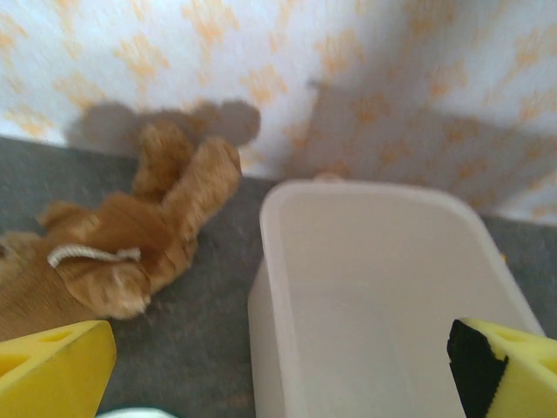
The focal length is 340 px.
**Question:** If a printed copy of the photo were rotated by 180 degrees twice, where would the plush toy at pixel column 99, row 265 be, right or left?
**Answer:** left

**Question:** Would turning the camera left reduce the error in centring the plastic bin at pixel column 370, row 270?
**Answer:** no

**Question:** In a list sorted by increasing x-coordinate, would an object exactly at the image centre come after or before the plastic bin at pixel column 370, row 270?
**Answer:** before

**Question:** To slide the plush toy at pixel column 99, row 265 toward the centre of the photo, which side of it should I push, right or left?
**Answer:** left

